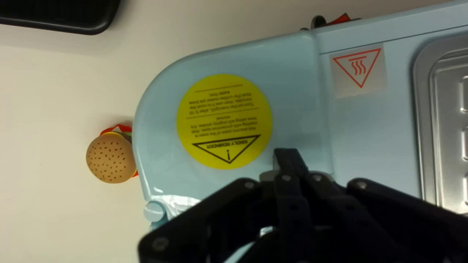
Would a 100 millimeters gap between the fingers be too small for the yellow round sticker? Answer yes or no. no
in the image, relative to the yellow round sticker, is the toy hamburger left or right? left
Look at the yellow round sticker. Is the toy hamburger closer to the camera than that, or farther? farther
